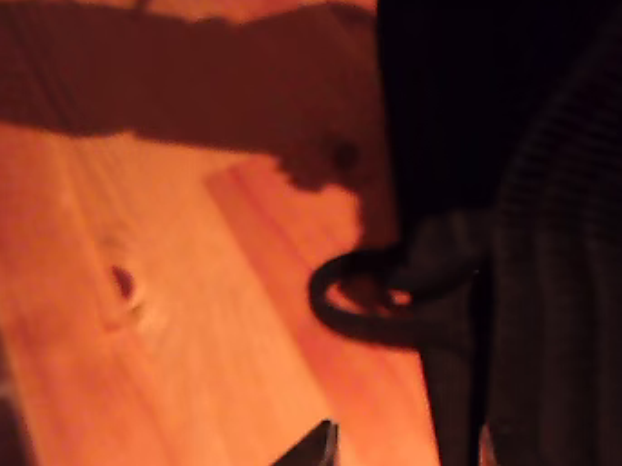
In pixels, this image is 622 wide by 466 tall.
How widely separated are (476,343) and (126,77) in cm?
22.4

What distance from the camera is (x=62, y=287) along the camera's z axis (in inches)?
12.76

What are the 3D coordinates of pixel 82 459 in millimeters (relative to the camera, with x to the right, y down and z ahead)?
(-74, 74, 275)

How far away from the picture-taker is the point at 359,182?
33.7 centimetres

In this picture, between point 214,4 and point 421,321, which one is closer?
point 421,321

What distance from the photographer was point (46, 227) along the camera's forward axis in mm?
347

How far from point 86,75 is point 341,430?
230 millimetres

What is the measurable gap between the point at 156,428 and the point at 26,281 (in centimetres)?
9.0

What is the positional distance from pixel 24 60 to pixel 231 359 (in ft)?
0.70

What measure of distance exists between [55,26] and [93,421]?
0.768 ft

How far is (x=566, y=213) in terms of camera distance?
28.1 cm

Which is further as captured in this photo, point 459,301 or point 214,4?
point 214,4

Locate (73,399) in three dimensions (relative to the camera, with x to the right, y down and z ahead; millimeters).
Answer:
(-81, 57, 290)

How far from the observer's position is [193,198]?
34.5 cm

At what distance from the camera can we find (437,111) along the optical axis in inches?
12.40

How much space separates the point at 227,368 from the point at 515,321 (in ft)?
0.33

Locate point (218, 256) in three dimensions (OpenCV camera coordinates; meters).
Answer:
(-0.035, 0.009, 0.323)

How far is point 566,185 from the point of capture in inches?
10.91

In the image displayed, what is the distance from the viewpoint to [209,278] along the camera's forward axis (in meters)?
0.32

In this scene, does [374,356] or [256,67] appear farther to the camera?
[256,67]

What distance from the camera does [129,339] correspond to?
11.93 inches
